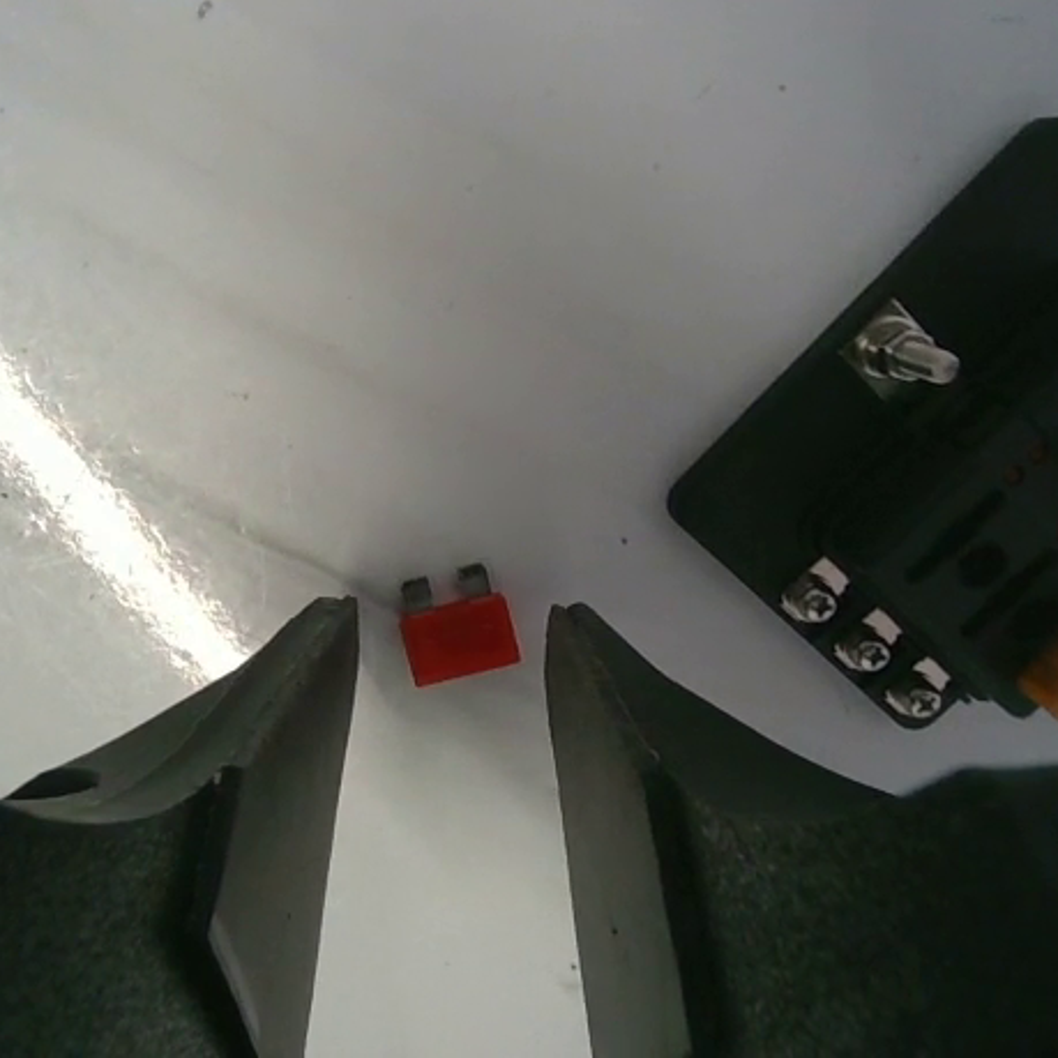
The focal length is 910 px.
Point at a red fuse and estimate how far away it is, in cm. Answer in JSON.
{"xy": [464, 637], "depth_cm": 15.4}
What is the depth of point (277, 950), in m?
0.09
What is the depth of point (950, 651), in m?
0.15
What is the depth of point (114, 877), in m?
0.05
